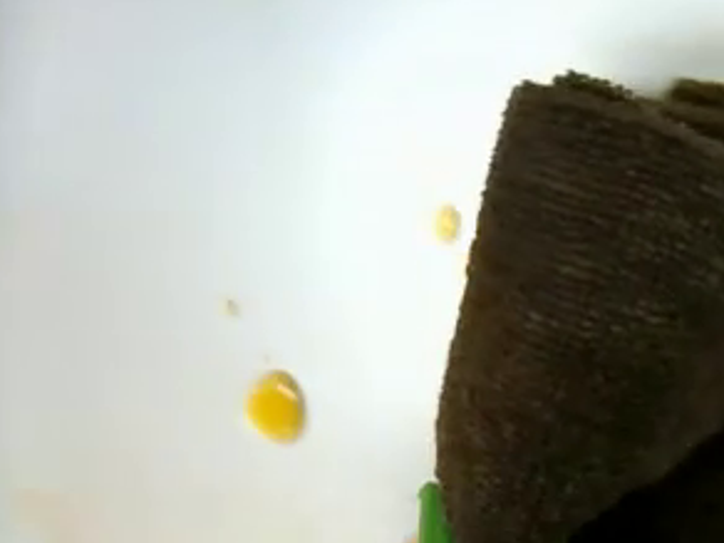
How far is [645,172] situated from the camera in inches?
4.62

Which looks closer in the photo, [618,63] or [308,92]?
[618,63]

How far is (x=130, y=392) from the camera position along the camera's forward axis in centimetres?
23.3

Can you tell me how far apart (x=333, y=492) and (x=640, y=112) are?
133mm

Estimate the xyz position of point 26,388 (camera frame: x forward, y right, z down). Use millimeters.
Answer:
(244, -96, 33)

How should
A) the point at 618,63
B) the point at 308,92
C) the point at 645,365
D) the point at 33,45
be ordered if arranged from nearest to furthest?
the point at 645,365
the point at 618,63
the point at 308,92
the point at 33,45

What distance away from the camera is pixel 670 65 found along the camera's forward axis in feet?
0.585

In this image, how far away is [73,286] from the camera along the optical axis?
0.234 meters

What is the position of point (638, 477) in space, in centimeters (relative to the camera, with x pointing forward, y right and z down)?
(12.3, 3.9, 3.0)

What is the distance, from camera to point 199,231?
0.721 ft

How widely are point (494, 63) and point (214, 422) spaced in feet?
0.366

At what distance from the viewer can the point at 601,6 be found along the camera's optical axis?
18.1 centimetres

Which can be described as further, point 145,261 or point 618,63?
point 145,261

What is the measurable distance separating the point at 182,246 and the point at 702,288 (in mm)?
140

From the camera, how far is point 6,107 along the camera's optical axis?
0.765ft

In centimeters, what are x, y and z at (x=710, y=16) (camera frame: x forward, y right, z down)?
(17.4, 7.2, -5.3)

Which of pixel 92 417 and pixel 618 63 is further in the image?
pixel 92 417

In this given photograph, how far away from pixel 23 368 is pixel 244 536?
0.078 metres

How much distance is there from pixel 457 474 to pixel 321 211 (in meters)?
0.095

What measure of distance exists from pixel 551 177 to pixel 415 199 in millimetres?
80

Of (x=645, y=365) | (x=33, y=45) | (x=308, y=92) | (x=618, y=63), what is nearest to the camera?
(x=645, y=365)

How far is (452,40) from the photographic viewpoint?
19.3 cm

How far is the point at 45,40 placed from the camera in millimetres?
227
